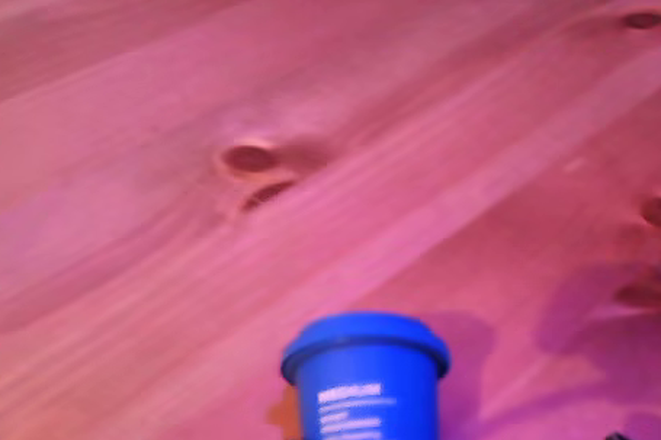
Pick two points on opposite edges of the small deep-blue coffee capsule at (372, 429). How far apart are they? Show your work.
True size ≈ 2.8 cm
Opposite edges: (299, 429), (438, 429)
Apparent size = 438 - 299 = 139 px
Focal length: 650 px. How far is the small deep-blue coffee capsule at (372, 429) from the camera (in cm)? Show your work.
Depth = focal length * true size / apparent size = 650 * 2.8 / 139 = 13.1 cm
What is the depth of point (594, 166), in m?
0.208
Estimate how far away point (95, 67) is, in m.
0.228
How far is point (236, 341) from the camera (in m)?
0.165
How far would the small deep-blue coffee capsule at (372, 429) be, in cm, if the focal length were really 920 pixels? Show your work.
Depth = focal length * true size / apparent size = 920 * 2.8 / 139 = 18.5 cm
